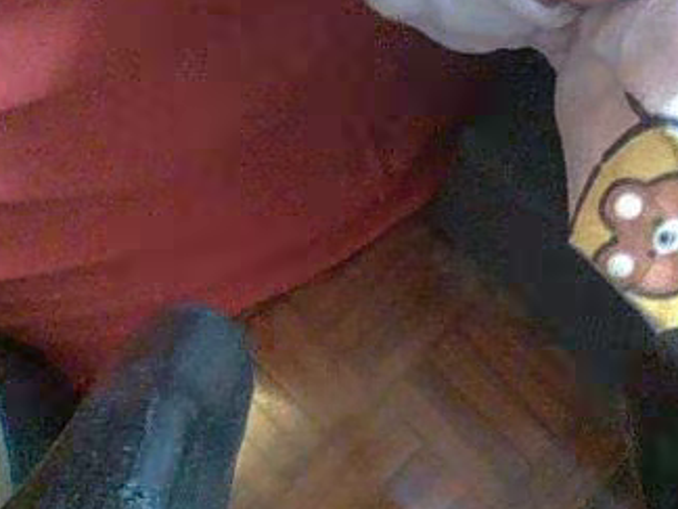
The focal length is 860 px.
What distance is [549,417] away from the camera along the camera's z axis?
2.237 ft

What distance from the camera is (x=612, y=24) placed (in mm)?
327

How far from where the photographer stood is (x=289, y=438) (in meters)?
0.683

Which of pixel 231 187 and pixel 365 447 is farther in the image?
pixel 365 447

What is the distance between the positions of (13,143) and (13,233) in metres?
0.070

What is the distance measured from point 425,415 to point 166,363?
2.031ft

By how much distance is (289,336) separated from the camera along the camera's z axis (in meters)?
0.702

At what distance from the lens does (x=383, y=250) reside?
0.714 m

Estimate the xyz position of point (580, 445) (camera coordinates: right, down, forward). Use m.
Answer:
(0.197, 0.156, 0.677)

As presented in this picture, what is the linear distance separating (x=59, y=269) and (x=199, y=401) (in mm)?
404

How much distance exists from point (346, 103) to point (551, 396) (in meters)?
0.337

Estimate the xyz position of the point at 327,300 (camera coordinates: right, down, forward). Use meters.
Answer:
(-0.011, 0.039, 0.708)

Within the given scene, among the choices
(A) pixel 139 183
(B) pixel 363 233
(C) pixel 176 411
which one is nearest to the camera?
(C) pixel 176 411

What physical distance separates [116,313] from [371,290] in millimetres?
240

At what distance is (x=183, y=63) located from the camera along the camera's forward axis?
14.54 inches

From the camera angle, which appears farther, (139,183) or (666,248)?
(139,183)

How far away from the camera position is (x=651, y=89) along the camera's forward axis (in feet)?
1.029

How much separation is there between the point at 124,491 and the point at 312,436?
0.631m

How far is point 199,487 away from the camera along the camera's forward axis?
7.4 cm

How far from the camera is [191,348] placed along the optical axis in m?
0.089

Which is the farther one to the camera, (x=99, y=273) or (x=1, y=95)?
(x=99, y=273)

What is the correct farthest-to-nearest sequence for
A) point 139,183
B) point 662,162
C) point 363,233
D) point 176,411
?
point 363,233, point 139,183, point 662,162, point 176,411

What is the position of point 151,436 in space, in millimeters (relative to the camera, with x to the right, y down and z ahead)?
(-16, 15, 71)
